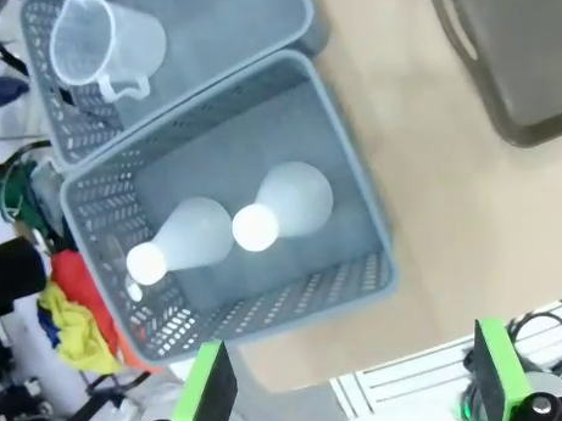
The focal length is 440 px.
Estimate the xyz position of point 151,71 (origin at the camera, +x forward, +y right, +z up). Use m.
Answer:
(0.497, -0.155, 0.166)

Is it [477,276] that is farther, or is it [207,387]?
[477,276]

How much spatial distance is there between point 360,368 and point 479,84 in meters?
0.36

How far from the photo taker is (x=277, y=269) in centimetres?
52.3

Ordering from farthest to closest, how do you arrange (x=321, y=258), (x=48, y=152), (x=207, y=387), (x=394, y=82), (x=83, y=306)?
(x=48, y=152), (x=83, y=306), (x=321, y=258), (x=394, y=82), (x=207, y=387)

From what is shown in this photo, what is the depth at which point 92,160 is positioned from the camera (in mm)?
421

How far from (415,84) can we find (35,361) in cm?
236.6

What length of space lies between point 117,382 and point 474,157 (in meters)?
1.76

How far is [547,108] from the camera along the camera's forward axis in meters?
0.40

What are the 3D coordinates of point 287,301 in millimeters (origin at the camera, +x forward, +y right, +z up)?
(459, 6, -95)

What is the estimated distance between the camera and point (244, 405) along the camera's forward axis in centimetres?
168.4

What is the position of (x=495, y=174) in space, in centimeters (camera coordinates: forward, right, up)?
(43.3, 22.7, 3.9)

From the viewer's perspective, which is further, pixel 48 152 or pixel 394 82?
pixel 48 152

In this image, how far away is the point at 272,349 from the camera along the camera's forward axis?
22.09 inches

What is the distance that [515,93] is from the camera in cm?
40.4

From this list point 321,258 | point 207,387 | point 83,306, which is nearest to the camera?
point 207,387

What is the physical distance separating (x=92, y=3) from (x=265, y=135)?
245 millimetres

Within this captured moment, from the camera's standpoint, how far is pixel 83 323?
148.7 cm

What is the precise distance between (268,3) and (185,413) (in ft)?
1.49

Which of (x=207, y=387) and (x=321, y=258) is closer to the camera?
(x=207, y=387)

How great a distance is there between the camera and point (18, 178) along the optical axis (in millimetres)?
1567

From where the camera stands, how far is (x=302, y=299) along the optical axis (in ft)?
1.44

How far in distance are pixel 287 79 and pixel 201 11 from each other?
6.18 inches
